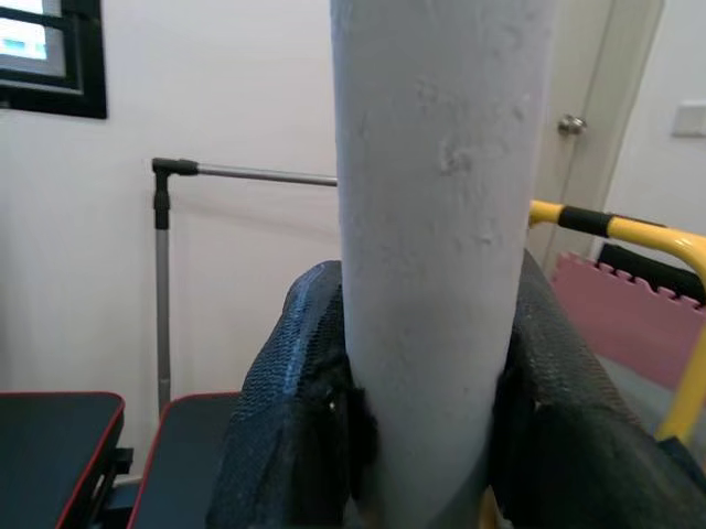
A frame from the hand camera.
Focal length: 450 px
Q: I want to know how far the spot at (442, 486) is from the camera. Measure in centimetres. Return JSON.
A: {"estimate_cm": 6}
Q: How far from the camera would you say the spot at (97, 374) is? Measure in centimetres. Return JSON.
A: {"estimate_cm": 80}
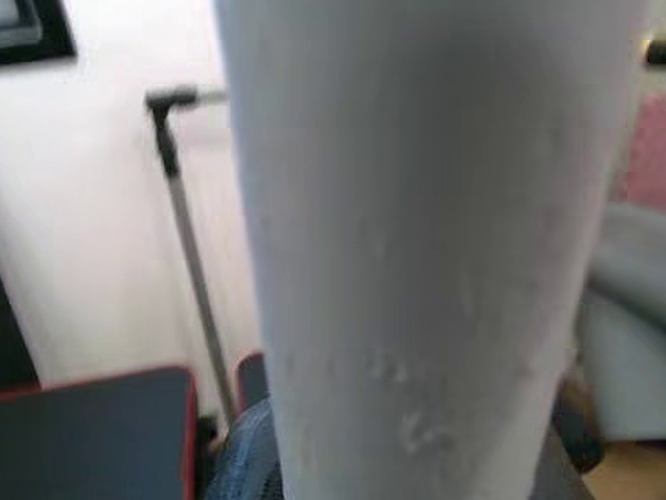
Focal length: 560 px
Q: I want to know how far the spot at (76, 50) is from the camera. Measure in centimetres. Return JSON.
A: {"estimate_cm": 76}
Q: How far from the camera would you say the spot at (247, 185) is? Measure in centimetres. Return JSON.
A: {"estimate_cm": 5}
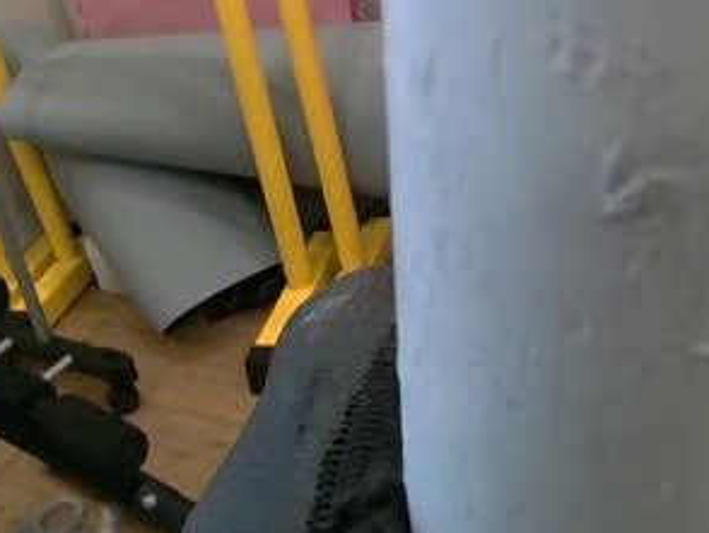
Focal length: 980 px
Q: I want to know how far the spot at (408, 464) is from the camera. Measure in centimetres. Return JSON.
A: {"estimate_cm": 7}
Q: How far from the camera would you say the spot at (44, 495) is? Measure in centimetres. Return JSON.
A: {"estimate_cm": 125}
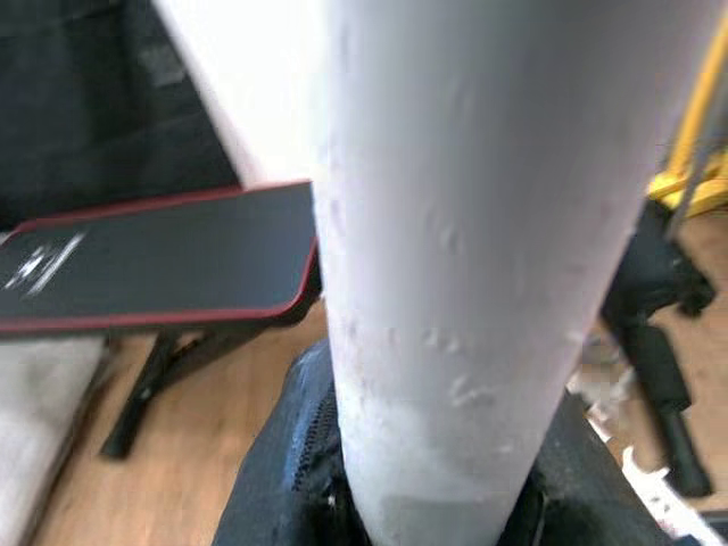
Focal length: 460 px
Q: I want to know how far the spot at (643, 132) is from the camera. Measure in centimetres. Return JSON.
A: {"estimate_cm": 4}
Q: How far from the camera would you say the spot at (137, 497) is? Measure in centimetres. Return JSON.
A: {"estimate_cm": 93}
